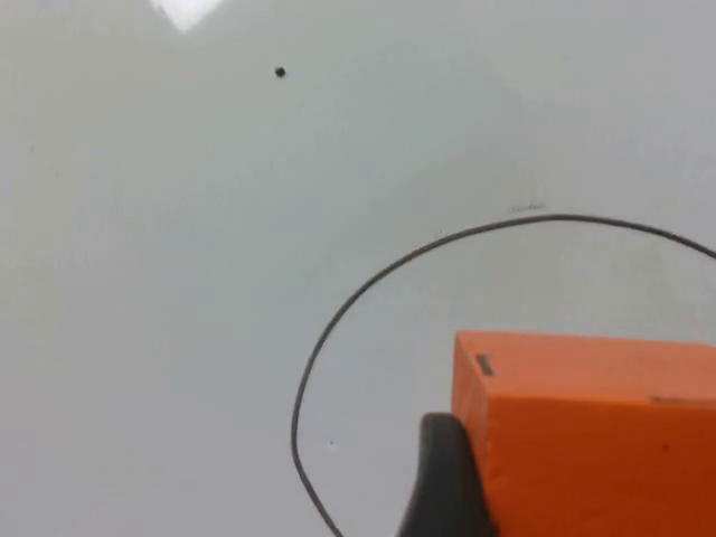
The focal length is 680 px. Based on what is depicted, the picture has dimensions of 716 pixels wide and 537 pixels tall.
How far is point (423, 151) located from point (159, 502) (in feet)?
0.435

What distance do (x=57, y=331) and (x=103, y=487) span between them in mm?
49

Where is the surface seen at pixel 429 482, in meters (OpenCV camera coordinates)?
(0.010, 0.026, 0.092)

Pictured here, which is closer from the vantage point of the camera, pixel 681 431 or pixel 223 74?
pixel 681 431

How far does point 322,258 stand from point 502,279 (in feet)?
0.180

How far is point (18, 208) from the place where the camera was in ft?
0.699

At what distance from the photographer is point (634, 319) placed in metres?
0.202

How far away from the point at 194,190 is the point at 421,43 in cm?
8.4

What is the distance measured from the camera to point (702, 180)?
20.6 cm

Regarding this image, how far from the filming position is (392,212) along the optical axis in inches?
8.21

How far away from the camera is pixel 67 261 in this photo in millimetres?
211

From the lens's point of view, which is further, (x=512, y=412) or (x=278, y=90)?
(x=278, y=90)

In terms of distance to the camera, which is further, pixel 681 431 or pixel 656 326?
pixel 656 326

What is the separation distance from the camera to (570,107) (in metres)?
0.209

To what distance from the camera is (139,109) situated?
0.215m

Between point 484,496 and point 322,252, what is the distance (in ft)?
0.417

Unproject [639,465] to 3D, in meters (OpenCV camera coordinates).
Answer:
(0.036, 0.023, 0.089)

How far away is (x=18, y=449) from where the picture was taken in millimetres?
206

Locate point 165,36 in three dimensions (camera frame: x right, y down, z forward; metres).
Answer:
(-0.060, -0.079, 0.217)

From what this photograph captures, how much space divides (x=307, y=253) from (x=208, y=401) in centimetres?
5.4

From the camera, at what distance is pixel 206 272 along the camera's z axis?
210mm
